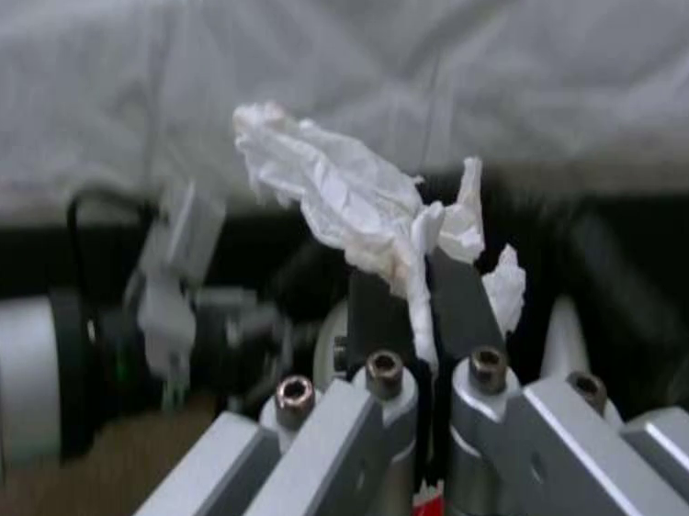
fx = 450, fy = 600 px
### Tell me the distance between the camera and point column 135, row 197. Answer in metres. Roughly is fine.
The distance between the camera and point column 135, row 197 comes out to 0.41 m.

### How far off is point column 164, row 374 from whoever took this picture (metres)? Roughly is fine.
The range from the camera to point column 164, row 374 is 0.27 m.

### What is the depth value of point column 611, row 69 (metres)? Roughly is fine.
The depth of point column 611, row 69 is 0.26 m.

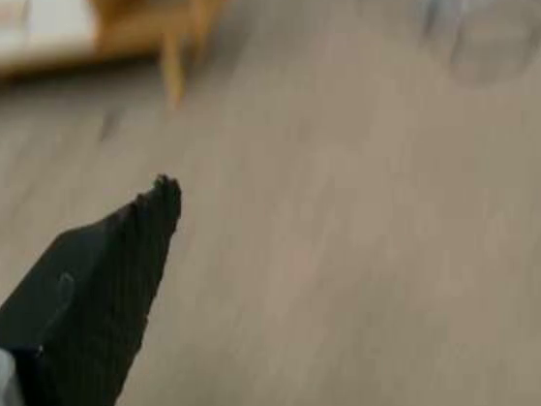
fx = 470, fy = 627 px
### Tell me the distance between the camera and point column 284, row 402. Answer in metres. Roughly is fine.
The distance between the camera and point column 284, row 402 comes out to 0.61 m.

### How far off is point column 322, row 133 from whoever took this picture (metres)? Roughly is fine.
The range from the camera to point column 322, row 133 is 1.01 m.

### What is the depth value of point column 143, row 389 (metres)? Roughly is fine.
The depth of point column 143, row 389 is 0.70 m.

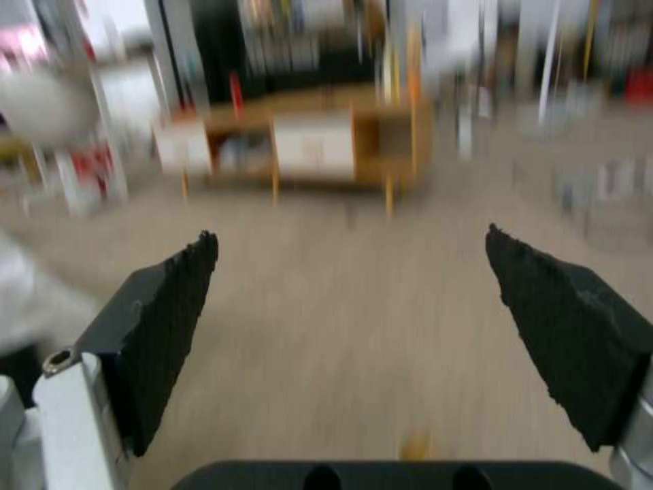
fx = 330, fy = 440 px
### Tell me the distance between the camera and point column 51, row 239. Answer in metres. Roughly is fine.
The distance between the camera and point column 51, row 239 comes out to 1.98 m.

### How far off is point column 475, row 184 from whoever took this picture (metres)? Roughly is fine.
The range from the camera to point column 475, row 184 is 1.68 m.

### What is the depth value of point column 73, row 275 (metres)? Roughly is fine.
The depth of point column 73, row 275 is 1.52 m.

